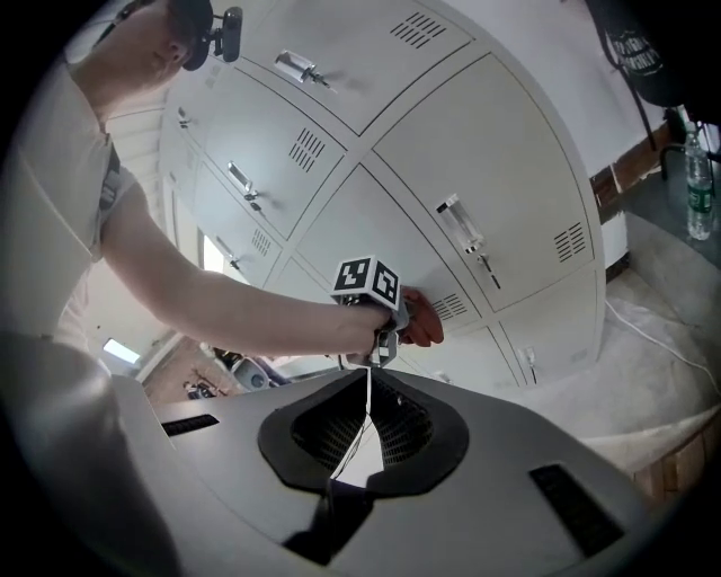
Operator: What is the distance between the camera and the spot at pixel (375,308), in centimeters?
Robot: 22.9 cm.
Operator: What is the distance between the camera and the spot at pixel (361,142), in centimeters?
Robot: 22.9 cm.
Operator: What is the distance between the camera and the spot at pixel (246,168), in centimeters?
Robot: 31.1 cm.
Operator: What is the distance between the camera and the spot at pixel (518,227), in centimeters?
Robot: 21.8 cm.
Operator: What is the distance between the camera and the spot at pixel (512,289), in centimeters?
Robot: 28.1 cm.
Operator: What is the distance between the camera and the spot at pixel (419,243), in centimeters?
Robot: 30.1 cm.
